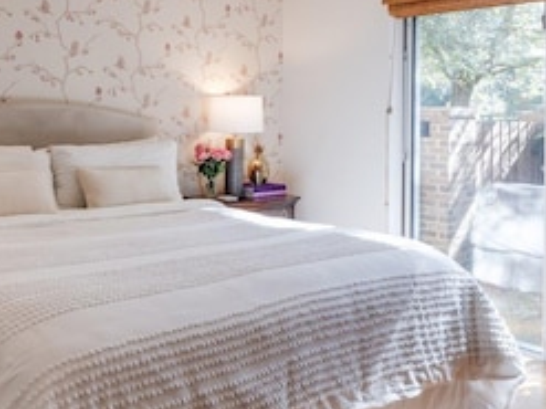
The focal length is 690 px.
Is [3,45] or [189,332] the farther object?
[3,45]

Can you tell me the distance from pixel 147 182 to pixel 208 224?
2.38ft

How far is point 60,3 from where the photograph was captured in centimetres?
371

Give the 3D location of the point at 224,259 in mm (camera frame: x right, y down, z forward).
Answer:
(-173, 177, 2344)

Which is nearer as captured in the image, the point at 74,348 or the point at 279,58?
the point at 74,348

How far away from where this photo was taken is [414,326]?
238 centimetres

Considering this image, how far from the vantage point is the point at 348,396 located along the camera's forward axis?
2.15 metres

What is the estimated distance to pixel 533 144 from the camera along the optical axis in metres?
3.85

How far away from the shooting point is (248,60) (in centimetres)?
479

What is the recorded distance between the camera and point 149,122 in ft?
13.9

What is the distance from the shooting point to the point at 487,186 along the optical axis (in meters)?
4.10

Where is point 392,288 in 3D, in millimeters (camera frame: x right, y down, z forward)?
(369, 257, 2348)

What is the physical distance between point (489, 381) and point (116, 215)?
5.46 ft

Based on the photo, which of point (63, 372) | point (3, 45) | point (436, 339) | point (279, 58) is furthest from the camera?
point (279, 58)

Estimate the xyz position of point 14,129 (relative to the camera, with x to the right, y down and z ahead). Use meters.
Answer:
(-1.40, -0.40, 3.52)

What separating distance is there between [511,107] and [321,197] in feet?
4.64

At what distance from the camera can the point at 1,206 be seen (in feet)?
9.85

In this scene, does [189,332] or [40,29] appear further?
[40,29]

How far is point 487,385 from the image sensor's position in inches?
108

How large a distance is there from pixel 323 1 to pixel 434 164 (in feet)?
4.34

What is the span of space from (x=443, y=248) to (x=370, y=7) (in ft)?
5.06

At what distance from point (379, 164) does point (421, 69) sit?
2.10ft

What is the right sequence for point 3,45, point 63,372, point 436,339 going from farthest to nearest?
point 3,45, point 436,339, point 63,372
